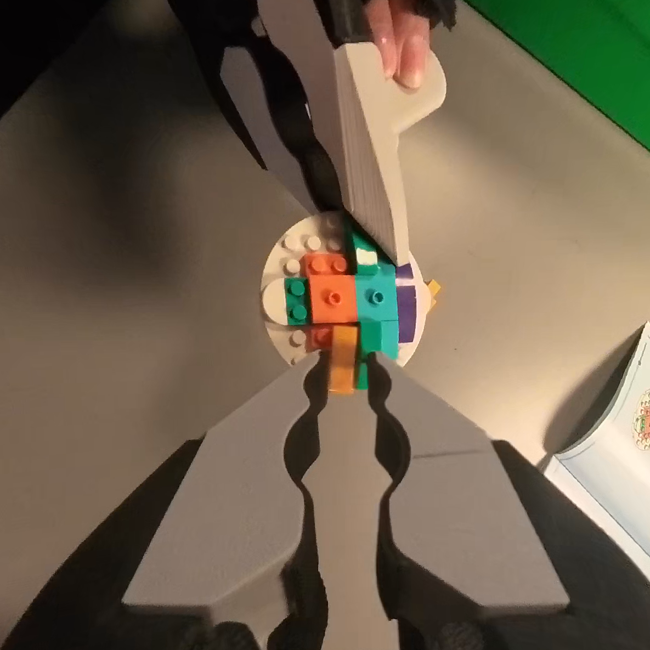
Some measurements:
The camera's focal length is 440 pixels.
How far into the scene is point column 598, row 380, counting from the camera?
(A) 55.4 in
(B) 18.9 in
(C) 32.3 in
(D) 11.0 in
D
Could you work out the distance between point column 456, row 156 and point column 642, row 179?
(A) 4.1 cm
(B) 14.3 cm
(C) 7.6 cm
B
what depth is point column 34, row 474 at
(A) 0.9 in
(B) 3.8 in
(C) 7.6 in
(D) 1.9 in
C
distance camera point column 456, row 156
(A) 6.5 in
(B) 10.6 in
B
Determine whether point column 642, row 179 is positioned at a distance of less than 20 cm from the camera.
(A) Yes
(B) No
B
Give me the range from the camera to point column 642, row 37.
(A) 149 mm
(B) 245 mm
B
